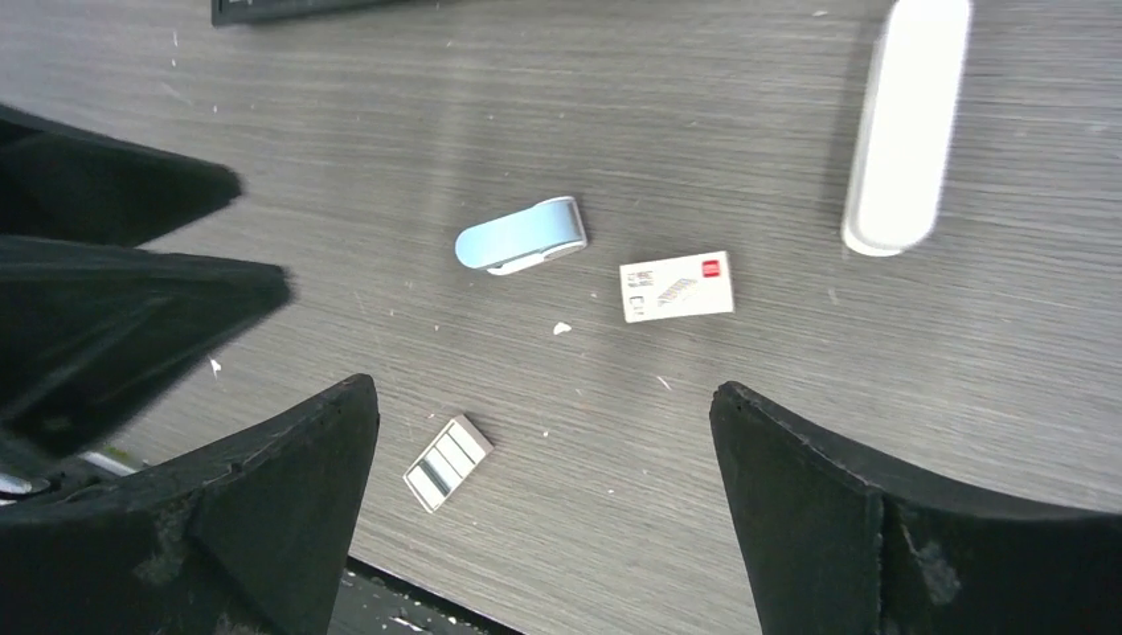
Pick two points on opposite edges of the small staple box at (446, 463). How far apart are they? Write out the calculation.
True span ≈ 3.0 cm
Opposite edges: (428, 447), (463, 479)
Span in pixels = sqrt((463 - 428)^2 + (479 - 447)^2) = 47 px
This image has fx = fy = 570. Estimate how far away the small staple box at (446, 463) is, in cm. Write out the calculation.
Distance from the camera = focal length * true span / span in pixels = 570 * 3.0 / 47 = 36.4 cm
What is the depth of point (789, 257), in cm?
28.4
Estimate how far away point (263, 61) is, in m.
0.394
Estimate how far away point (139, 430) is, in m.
0.464
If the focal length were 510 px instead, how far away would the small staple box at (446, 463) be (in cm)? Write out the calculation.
Distance from the camera = focal length * true span / span in pixels = 510 * 3.0 / 47 = 32.6 cm
